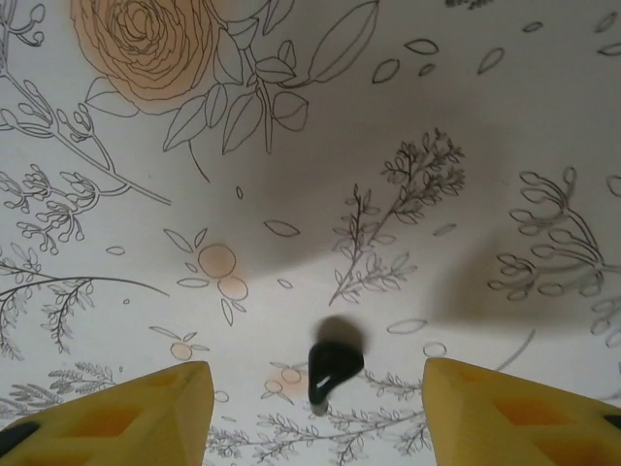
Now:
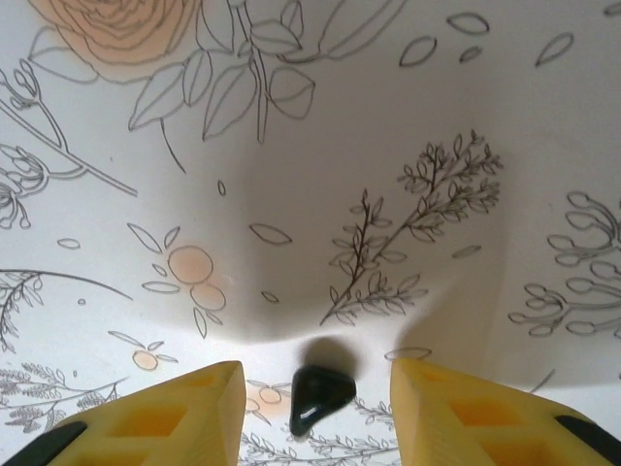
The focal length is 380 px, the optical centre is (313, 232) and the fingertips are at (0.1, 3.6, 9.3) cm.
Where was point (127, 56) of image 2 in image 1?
[161, 93]
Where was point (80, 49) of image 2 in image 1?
[124, 91]
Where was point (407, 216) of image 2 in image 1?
[392, 204]
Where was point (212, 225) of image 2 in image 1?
[234, 225]
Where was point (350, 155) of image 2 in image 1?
[341, 157]
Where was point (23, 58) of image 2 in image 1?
[81, 102]
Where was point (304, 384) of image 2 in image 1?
[318, 357]
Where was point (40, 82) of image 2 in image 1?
[93, 119]
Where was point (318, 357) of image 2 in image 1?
[329, 334]
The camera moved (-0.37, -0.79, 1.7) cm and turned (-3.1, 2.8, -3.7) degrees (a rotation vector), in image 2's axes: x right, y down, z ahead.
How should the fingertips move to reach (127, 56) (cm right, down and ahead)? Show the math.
Same point in image 1: (161, 93)
Lens distortion: small
With the camera's turn undone = (161, 93) rotated by (3.1, -2.8, 3.7) degrees = (146, 55)
Shift in x = 146 − 127 = 19 px
Pixels from centre = 146 − 313 = -167 px
Depth = (focal length × move right − pixels from centre × move ahead) ÷ shift = (380 × (-0.37) − (-167) × 1.7) ÷ 19 = (-140.6 − (-283.9)) ÷ 19 = 143.3 ÷ 19 = 7.5 cm
Right of the camera = (x − centre x) × depth ÷ focal length = (127 − 313) × 7.5 ÷ 380 = -3.7 cm
Down from the camera = (y − centre y) × depth ÷ focal length = (56 − 232) × 7.5 ÷ 380 = -3.5 cm
From the fingertips = (right, down, depth) − fingertips = (-3.7, -3.5, 7.5) − (0.1, 3.6, 9.3) = (-3.8, -7.1, -1.8) cm
Between the fingers? no
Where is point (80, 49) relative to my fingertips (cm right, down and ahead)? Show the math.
Same point in image 1: (124, 91)
Lens distortion: small
With the camera's turn undone = (124, 91) rotated by (3.1, -2.8, 3.7) degrees = (106, 50)
Shift in x = 106 − 80 = 26 px
Pixels from centre = 106 − 313 = -207 px
Depth = (focal length × move right − pixels from centre × move ahead) ÷ shift = (380 × (-0.37) − (-207) × 1.7) ÷ 26 = (-140.6 − (-351.9)) ÷ 26 = 211.3 ÷ 26 = 8.1 cm
Right of the camera ≈ -5.1 cm
Down from the camera ≈ -4.0 cm
From the fingertips = (right, down, depth) − fingertips = (-5.1, -4.0, 8.1) − (0.1, 3.6, 9.3) = (-5.2, -7.6, -1.2) cm
Between the fingers? no
